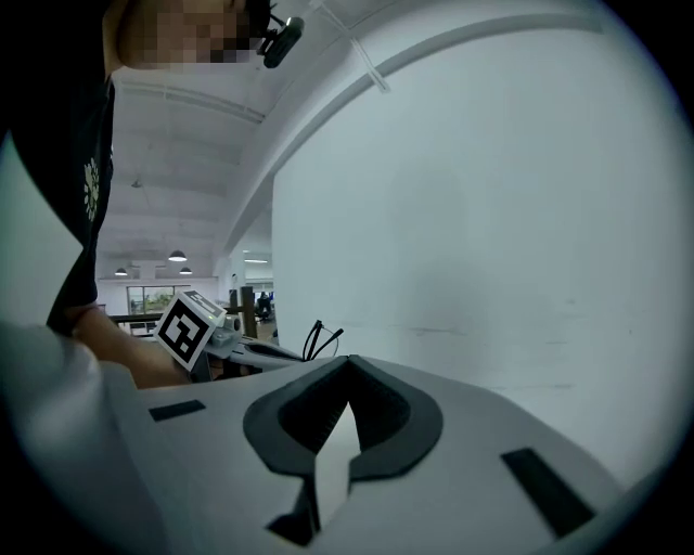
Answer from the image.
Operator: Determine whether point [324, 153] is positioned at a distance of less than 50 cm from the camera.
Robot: nope
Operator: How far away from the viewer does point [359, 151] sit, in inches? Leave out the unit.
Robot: 22.8
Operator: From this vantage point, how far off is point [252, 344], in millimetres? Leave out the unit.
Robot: 205
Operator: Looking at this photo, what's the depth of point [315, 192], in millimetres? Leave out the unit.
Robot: 774
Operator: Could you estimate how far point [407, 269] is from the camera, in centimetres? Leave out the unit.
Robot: 46.3
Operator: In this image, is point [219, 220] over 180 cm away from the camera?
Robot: yep
